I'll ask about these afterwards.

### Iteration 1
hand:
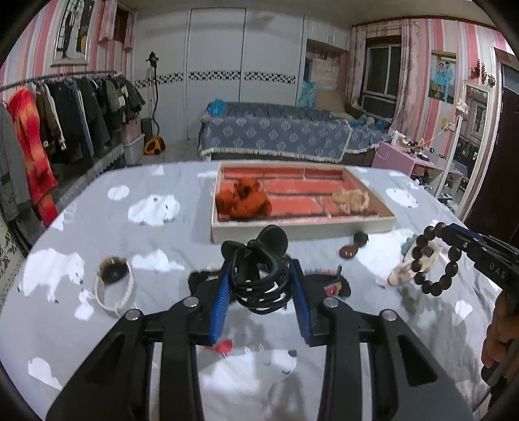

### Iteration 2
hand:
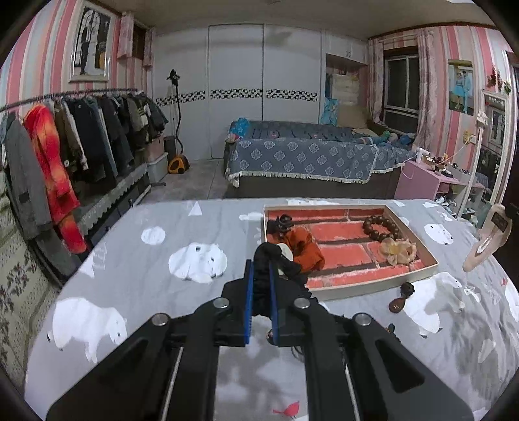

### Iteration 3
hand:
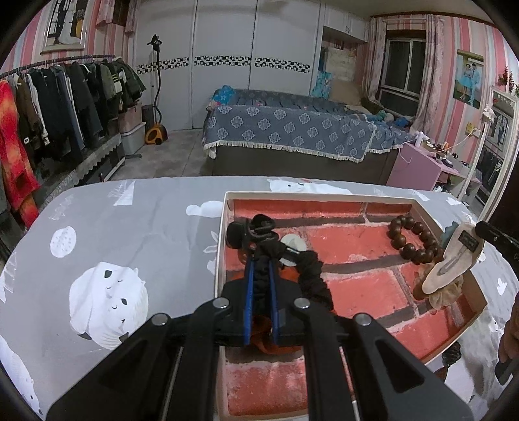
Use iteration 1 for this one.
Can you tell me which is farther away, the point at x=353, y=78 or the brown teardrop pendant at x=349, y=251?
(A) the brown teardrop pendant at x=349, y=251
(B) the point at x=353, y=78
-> (B) the point at x=353, y=78
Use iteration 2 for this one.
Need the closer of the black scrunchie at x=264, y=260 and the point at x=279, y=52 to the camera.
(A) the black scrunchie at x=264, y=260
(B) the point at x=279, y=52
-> (A) the black scrunchie at x=264, y=260

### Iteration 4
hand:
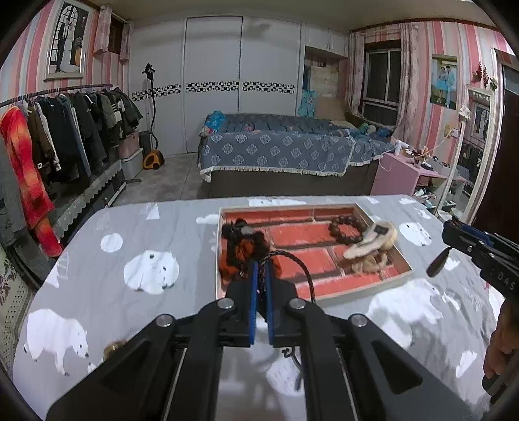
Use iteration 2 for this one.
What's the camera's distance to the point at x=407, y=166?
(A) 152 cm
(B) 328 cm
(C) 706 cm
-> (A) 152 cm
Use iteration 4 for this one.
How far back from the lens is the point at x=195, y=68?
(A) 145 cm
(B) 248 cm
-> (B) 248 cm
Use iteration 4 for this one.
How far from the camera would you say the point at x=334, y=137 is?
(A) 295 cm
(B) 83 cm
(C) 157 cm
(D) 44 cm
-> (C) 157 cm
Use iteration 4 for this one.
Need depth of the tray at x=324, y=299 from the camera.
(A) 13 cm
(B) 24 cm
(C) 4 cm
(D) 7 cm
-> (B) 24 cm
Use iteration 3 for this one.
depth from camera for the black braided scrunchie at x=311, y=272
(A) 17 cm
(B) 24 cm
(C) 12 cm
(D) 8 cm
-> (C) 12 cm
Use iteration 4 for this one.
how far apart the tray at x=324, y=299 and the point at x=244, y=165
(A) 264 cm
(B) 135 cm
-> (B) 135 cm
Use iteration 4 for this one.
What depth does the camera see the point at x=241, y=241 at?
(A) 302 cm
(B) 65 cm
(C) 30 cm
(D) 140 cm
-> (C) 30 cm
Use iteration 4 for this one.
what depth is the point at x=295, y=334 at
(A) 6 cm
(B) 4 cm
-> (A) 6 cm
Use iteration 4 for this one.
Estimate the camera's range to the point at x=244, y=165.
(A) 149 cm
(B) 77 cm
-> (A) 149 cm
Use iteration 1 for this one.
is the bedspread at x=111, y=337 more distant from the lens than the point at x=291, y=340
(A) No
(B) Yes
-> (A) No
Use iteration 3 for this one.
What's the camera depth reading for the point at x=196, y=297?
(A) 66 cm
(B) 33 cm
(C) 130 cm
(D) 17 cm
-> (D) 17 cm
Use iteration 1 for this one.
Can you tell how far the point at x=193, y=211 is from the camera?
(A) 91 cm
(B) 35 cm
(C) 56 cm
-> (B) 35 cm
